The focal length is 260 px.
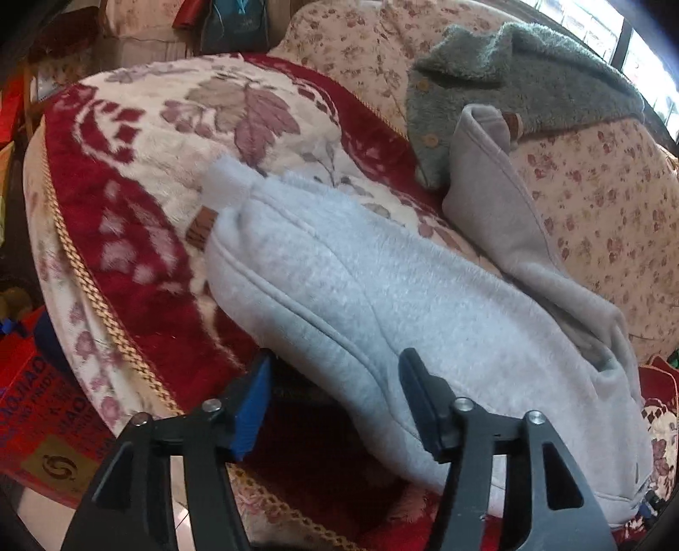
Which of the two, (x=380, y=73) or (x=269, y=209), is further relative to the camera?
(x=380, y=73)

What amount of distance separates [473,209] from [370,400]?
0.906 feet

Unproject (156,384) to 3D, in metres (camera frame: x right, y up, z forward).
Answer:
(-0.115, -0.063, 0.127)

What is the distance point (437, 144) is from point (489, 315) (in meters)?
0.333

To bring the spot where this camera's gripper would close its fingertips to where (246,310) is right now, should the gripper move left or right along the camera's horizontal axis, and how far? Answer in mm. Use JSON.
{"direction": "left", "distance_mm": 43}

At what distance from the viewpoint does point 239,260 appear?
0.399ft

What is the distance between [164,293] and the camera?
157 millimetres

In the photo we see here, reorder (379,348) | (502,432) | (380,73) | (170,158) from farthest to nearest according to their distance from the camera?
(380,73) > (170,158) > (379,348) > (502,432)

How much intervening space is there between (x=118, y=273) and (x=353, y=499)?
0.216 metres

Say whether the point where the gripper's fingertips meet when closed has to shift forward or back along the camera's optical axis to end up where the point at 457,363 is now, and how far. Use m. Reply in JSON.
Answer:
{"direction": "forward", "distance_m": 0.022}

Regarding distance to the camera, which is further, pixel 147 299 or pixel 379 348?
pixel 147 299

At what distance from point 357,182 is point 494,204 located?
194 millimetres

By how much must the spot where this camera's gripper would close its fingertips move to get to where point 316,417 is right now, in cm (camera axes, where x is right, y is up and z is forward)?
(-1.2, -4.0, 0.3)

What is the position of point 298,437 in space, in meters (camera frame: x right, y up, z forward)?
(-0.022, -0.084, 0.124)

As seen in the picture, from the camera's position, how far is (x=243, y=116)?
0.772 ft

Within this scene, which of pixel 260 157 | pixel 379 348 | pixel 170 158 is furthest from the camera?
pixel 260 157

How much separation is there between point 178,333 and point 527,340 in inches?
10.81

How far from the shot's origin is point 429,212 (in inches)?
14.60

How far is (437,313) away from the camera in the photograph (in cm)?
17.0

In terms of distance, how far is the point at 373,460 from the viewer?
125 millimetres

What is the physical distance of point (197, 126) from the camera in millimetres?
195

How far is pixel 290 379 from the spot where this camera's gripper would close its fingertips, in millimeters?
34

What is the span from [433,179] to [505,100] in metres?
0.227

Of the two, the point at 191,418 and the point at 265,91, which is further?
the point at 265,91

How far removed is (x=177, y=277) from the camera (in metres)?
0.170

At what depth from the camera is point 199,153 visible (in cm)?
19.7

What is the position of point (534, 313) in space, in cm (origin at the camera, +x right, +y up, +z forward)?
(18.5, -2.7, 19.4)
